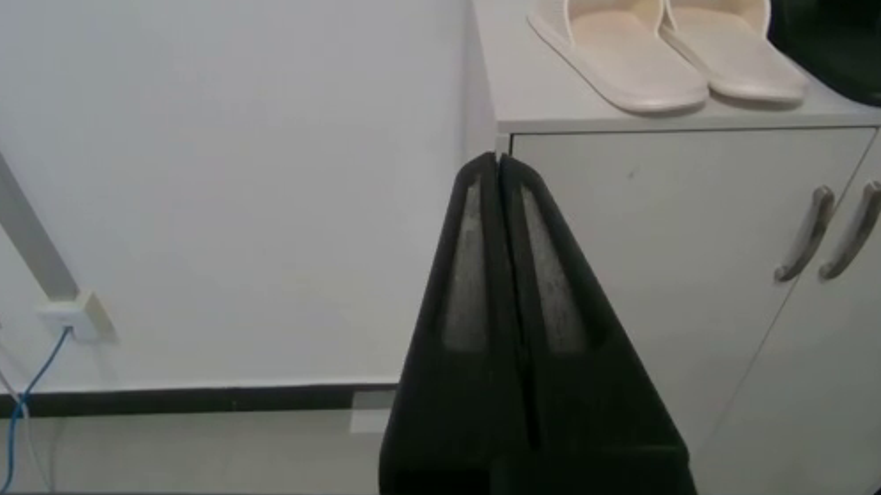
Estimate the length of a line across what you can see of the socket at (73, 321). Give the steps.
Physical size ≈ 6.7 cm
Opposite edges: (50, 329), (104, 312)
Size in pixels = √((104 − 50)² + (329 − 312)²) = 57 px
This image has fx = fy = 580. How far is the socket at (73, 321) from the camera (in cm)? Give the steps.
Distance = focal length × physical size ÷ size in pixels = 580 × 6.7 ÷ 57 = 68.2 cm
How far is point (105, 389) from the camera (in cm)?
79.7
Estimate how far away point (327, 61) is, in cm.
52.7
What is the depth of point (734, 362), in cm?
45.5
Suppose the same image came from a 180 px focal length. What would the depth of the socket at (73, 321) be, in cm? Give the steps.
Distance = focal length × physical size ÷ size in pixels = 180 × 6.7 ÷ 57 = 21.2 cm
